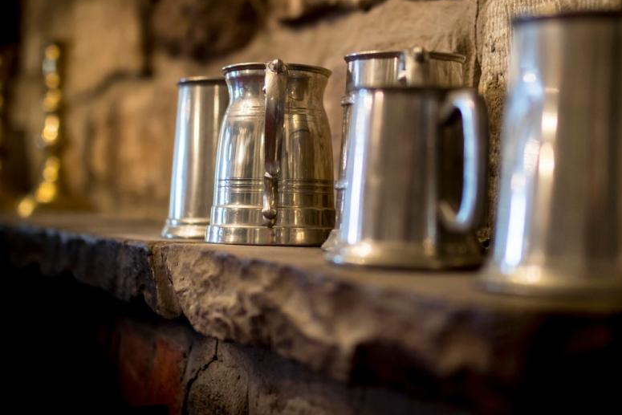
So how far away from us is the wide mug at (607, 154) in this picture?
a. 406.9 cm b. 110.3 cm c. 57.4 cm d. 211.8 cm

c

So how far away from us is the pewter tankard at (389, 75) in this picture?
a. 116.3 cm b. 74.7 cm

b

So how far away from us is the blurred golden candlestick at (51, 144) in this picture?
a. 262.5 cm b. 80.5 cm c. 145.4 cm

c

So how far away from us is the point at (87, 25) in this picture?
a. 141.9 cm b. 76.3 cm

a

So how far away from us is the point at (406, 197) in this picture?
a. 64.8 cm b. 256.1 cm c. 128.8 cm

a

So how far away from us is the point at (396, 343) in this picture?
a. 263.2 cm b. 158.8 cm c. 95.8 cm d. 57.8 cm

d

